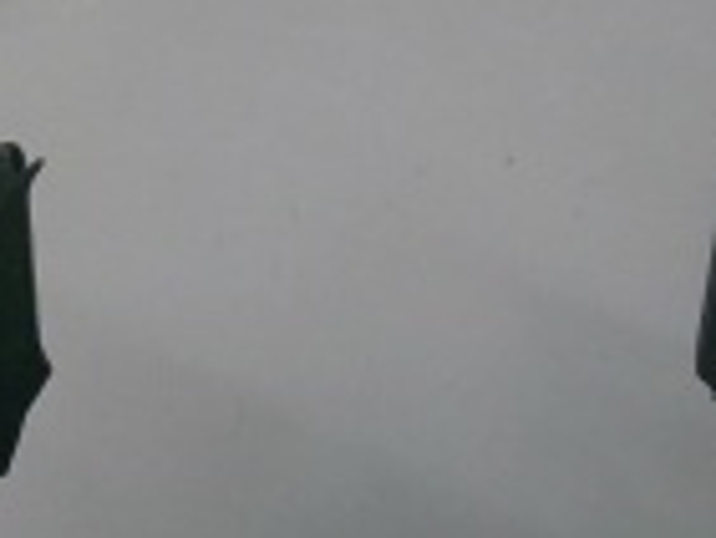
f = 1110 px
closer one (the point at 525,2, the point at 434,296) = point at 434,296
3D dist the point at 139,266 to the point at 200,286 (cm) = 1.1
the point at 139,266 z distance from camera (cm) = 16.8
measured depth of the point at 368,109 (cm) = 18.9
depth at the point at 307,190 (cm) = 17.7
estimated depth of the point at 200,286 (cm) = 16.5
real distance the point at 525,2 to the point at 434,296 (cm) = 7.3
